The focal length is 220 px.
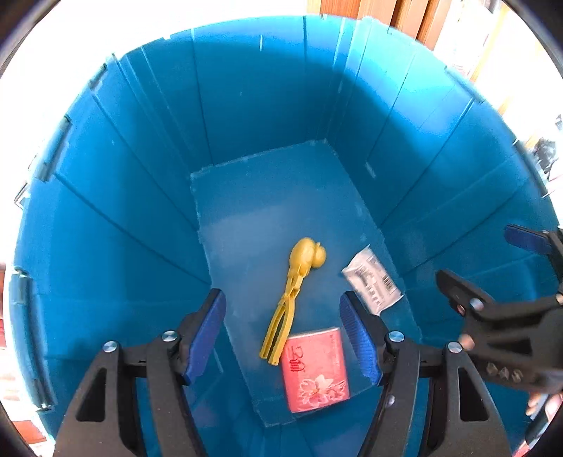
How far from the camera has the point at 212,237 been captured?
359mm

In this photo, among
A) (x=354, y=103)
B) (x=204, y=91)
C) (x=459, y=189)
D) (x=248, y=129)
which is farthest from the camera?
(x=248, y=129)

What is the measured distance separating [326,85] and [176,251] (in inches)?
14.77

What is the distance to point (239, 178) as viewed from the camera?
405 mm

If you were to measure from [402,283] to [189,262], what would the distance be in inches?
13.67

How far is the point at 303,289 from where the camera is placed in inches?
13.04

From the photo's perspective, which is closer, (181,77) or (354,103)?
(181,77)

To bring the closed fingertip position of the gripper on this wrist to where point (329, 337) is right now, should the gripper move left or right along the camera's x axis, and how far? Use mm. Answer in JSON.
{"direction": "right", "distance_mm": 64}

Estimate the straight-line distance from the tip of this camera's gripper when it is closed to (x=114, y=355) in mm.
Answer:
100

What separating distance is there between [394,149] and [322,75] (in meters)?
0.185

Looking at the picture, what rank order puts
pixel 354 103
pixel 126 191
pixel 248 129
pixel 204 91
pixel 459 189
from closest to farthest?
pixel 126 191
pixel 459 189
pixel 204 91
pixel 354 103
pixel 248 129

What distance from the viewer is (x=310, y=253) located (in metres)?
0.308

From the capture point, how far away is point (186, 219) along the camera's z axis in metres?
0.312

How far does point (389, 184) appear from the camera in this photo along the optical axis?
1.027 ft

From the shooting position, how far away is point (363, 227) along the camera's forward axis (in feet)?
1.229

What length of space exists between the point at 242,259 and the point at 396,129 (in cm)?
31.6

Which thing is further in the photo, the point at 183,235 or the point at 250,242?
the point at 250,242

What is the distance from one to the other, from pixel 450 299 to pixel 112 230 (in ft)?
0.766

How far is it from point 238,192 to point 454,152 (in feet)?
1.165

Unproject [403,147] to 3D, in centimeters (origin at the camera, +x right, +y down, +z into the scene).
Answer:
(17.7, -13.0, 25.9)

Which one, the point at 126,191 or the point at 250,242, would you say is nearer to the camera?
the point at 126,191

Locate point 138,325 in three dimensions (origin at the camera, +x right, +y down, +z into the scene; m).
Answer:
(-0.105, 0.065, 0.124)

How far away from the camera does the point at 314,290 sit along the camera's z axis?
33.2 centimetres

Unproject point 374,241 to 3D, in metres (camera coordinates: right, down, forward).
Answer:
(0.168, 0.007, 0.365)

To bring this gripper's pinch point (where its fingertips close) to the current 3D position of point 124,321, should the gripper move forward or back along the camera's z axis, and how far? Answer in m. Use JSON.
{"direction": "back", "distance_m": 0.020}

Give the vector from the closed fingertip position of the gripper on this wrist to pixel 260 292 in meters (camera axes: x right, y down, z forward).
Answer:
(-0.031, 0.051, 0.199)

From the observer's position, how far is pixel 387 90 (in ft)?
0.770
